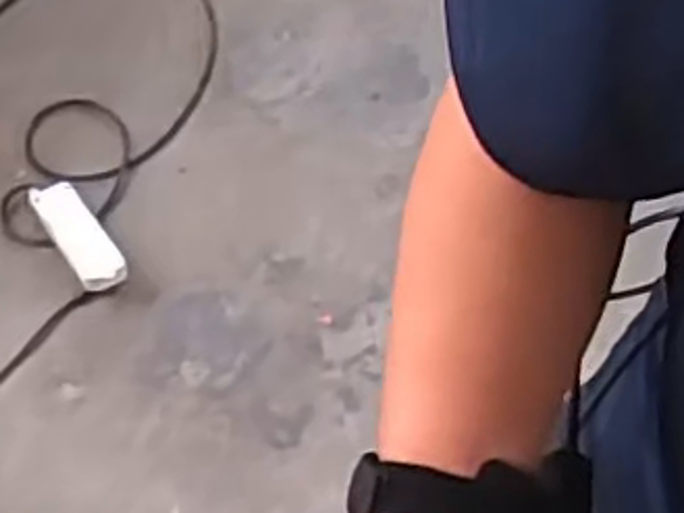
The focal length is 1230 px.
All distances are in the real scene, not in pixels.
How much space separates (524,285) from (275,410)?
1.20m

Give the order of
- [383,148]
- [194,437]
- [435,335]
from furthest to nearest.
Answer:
[383,148], [194,437], [435,335]

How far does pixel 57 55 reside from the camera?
1.95m

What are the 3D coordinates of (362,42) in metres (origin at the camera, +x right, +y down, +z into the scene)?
(0.033, -0.339, 1.934)

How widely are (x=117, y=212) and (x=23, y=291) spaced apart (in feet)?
0.58

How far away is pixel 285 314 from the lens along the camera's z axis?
1.71 meters

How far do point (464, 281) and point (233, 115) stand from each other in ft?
4.64

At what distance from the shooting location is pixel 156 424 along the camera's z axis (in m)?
1.57

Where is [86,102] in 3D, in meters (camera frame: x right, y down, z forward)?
(-0.390, -0.236, 1.900)

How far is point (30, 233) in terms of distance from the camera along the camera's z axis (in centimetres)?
177.2

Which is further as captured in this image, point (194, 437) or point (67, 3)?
point (67, 3)

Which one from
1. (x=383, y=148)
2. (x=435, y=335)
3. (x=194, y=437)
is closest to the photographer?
(x=435, y=335)

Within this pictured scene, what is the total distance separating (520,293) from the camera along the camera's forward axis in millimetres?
462

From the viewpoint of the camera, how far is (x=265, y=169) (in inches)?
72.06

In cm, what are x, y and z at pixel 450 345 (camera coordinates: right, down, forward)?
(4.1, 3.4, 46.5)

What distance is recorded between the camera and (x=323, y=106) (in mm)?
1892

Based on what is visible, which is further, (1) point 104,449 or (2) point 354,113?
(2) point 354,113

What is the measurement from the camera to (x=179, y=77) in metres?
1.99

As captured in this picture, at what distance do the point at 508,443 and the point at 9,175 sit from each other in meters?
1.48

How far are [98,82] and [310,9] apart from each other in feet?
1.16

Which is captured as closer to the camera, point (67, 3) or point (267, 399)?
point (267, 399)

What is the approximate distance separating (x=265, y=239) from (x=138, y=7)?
0.49m

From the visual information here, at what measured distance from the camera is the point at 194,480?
160.5 cm
